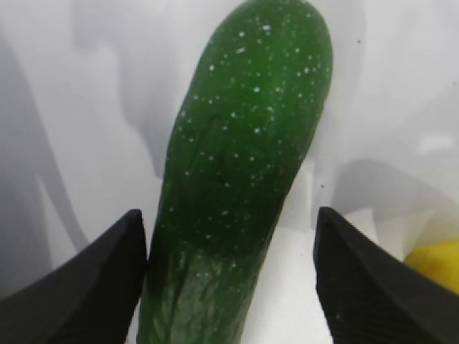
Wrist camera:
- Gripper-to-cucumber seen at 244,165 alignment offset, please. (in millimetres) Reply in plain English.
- Move 5mm right and 32mm up to align with the cucumber seen at 244,165.
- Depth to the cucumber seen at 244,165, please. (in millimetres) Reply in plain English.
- Depth: 95mm.
